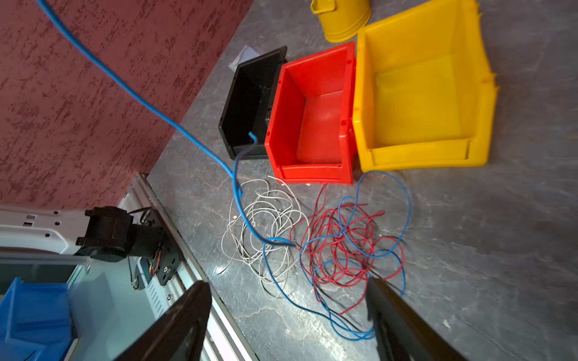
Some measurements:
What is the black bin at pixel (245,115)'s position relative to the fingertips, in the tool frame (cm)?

The move is 8.7 centimetres left, 0.3 centimetres up and 37.3 centimetres forward.

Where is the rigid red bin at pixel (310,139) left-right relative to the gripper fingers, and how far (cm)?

4.1 centimetres right.

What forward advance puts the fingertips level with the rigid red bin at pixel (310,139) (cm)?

28.4 centimetres.

